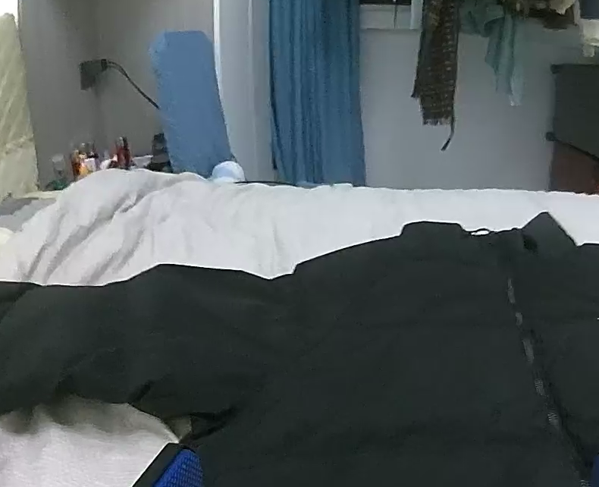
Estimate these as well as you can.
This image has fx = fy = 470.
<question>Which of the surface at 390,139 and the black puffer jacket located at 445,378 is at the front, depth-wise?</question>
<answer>black puffer jacket located at 445,378</answer>
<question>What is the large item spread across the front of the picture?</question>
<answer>A black jacket</answer>
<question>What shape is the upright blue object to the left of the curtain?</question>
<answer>Tall and roughly rectangular</answer>
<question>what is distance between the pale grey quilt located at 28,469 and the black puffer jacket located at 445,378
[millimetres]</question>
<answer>362</answer>
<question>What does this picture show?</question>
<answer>A dark garment with a zip lies spread out on a bed with pale bedding, with a blue curtain, hanging cloths and a cluttered corner behind it.</answer>
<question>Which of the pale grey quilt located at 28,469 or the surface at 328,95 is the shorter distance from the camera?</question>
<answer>pale grey quilt located at 28,469</answer>
